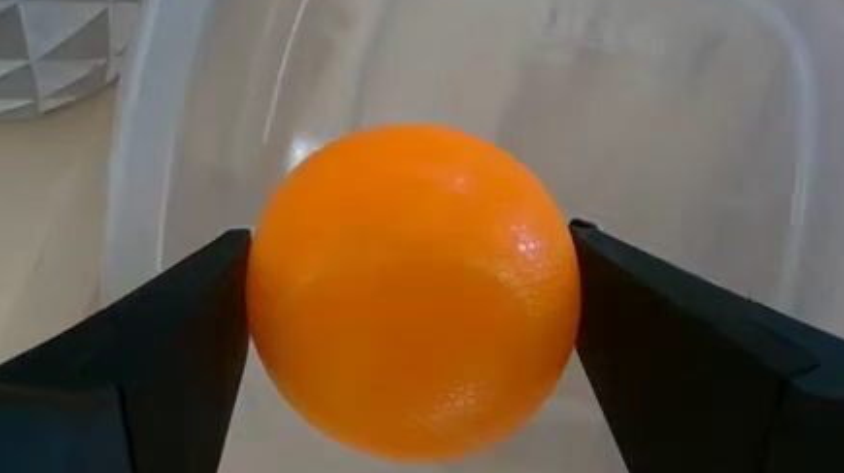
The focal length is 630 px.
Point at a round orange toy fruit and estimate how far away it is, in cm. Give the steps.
Pixel: (414, 295)
Opposite edges: (247, 292), (579, 292)
Apparent size = 579 - 247 = 332 px
Real size ≈ 4.6 cm
Depth = focal length × real size / apparent size = 630 × 4.6 / 332 = 8.7 cm
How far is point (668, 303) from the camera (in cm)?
7.5
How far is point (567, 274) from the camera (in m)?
0.09
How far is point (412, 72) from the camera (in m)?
0.15
